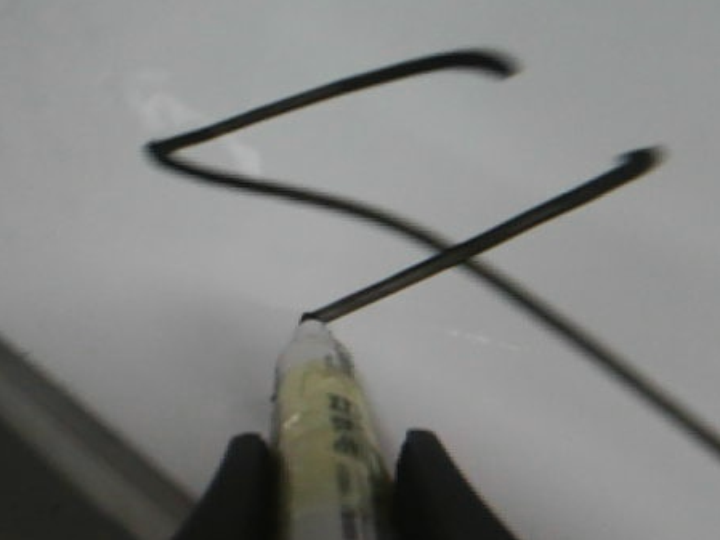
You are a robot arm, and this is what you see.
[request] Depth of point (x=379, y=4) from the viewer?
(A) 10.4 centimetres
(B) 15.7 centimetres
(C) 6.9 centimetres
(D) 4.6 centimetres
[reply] B
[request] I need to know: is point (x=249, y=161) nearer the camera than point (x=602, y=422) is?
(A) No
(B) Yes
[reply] A
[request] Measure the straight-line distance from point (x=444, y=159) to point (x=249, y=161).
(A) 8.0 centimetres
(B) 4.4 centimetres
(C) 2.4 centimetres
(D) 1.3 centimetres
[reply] B
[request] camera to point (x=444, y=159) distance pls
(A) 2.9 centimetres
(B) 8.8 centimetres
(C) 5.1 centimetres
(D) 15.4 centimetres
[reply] D
